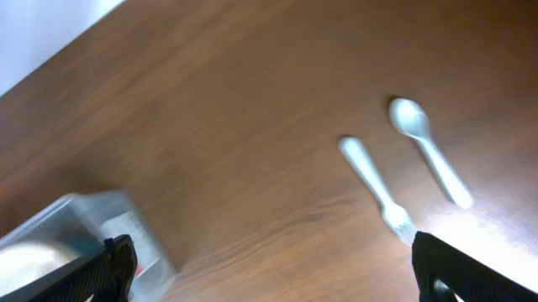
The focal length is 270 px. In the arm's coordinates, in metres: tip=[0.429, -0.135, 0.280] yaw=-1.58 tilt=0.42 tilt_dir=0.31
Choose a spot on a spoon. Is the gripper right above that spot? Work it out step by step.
Spoon: at (408, 116)
Going straight down, the gripper lands at: (296, 168)
Error right in the image ≈ 0.142 m
Error up in the image ≈ 0.071 m
Image right, in the arm's axes = (cos(yaw), sin(yaw)) = (cos(-1.58), sin(-1.58)) = (-0.009, -1.000)
Image up, in the arm's axes = (-sin(yaw), cos(yaw)) = (1.000, -0.009)
Move = error right × image right + error up × image up = 0.142 × (-0.009, -1.000) + 0.071 × (1.000, -0.009) = (0.070, -0.143) m
Target = tip + move = (0.429, -0.135) + (0.070, -0.143) = (0.499, -0.278) m
Length of the move = √(0.070² + (-0.143)²) = 0.159 m
Lined up (within 0.02 m)? 0.159 ≥ 0.02, so no
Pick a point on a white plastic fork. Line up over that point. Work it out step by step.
White plastic fork: at (397, 218)
Going straight down, the gripper lands at: (296, 168)
Error right in the image ≈ 0.134 m
Error up in the image ≈ -0.064 m
Image right, in the arm's axes = (cos(yaw), sin(yaw)) = (cos(-1.58), sin(-1.58)) = (-0.009, -1.000)
Image up, in the arm's axes = (-sin(yaw), cos(yaw)) = (1.000, -0.009)
Move = error right × image right + error up × image up = 0.134 × (-0.009, -1.000) + (-0.064) × (1.000, -0.009) = (-0.065, -0.133) m
Target = tip + move = (0.429, -0.135) + (-0.065, -0.133) = (0.364, -0.268) m
Length of the move = √((-0.065)² + (-0.133)²) = 0.148 m
Lined up before the move (within 0.02 m)? 0.148 ≥ 0.02, so no
